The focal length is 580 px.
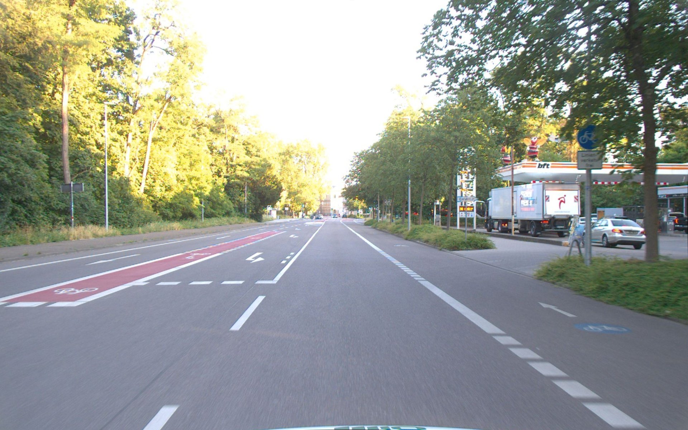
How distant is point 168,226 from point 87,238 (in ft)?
55.6

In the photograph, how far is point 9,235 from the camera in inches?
1153

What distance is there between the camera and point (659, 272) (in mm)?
10117

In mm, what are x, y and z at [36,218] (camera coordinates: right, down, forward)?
(-17412, 337, 32173)

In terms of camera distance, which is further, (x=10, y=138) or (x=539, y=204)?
(x=539, y=204)

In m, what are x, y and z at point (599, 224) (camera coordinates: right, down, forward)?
(13.62, 0.67, 31.56)

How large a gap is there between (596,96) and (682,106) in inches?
77.8

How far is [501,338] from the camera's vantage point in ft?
23.9

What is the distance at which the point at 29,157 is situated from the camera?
2767 cm

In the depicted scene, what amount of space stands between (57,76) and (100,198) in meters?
8.38

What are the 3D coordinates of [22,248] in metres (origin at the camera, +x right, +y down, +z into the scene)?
(-14.91, 1.61, 26.35)

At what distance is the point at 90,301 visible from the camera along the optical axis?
10.3 meters

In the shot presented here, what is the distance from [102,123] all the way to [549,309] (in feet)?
141

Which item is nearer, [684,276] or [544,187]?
[684,276]

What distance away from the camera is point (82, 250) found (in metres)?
26.3

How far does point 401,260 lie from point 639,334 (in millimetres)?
12327

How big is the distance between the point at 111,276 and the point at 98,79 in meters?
37.1

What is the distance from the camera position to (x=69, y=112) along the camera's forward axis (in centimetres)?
3754

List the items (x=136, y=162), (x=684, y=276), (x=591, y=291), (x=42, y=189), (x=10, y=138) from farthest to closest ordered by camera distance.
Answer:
(x=136, y=162) → (x=42, y=189) → (x=10, y=138) → (x=591, y=291) → (x=684, y=276)

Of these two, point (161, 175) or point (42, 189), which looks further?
point (161, 175)

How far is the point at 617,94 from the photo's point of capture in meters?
11.7

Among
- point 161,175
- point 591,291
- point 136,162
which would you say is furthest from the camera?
point 161,175

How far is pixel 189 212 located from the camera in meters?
62.9
